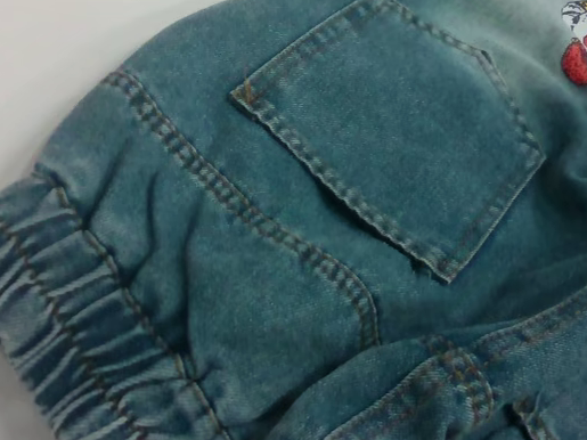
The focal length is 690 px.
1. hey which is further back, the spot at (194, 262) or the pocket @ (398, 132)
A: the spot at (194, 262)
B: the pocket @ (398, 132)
B
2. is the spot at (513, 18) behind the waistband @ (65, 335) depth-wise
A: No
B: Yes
B
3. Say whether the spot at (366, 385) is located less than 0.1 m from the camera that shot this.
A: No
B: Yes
A
